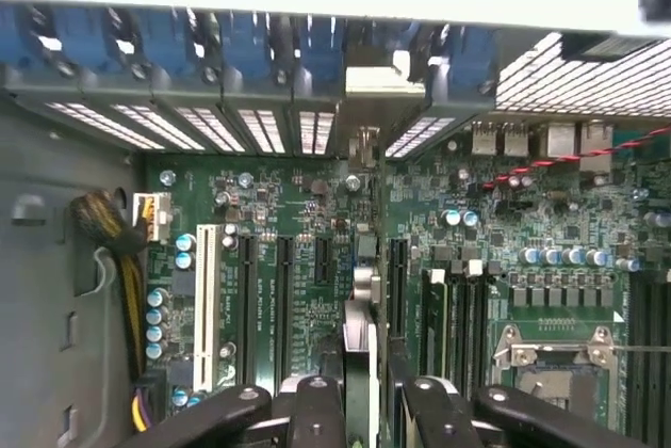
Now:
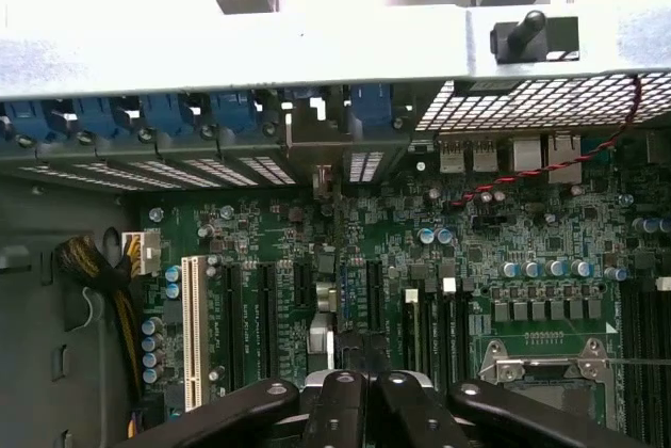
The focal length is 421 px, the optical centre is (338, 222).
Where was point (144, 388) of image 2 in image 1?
[145, 364]
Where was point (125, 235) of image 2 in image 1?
[137, 196]
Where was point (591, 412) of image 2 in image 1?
[596, 397]
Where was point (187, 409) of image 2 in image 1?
[196, 387]
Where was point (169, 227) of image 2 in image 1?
[181, 193]
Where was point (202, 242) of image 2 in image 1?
[218, 210]
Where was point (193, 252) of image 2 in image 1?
[207, 220]
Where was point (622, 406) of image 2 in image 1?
[623, 392]
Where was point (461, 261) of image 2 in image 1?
[483, 245]
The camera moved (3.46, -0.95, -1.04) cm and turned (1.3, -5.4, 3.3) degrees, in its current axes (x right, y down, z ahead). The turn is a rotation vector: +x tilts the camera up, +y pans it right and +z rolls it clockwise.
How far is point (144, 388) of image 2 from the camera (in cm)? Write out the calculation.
In image 1: (145, 364)
Lens distortion: small
With the camera's turn undone = (145, 364) rotated by (-1.3, 5.4, -3.3) degrees = (198, 379)
Shift in x = 198 - 144 = 54 px
Pixels from centre = 198 - 338 = -140 px
Depth = (focal length · move right - pixels from centre · move ahead) / shift = (421 · 3.46 - (-140) · (-1.04)) / 54 = (1456.66 - 145.6) / 54 = 1311.06 / 54 = 24.3 cm
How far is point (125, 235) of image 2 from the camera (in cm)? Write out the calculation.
In image 1: (137, 196)
Lens distortion: small
With the camera's turn undone = (137, 196) rotated by (-1.3, 5.4, -3.3) degrees = (183, 216)
Shift in x = 183 - 125 = 58 px
Pixels from centre = 183 - 338 = -155 px
Depth = (focal length · move right - pixels from centre · move ahead) / shift = (421 · 3.46 - (-155) · (-1.04)) / 58 = (1456.66 - 161.2) / 58 = 1295.46 / 58 = 22.3 cm
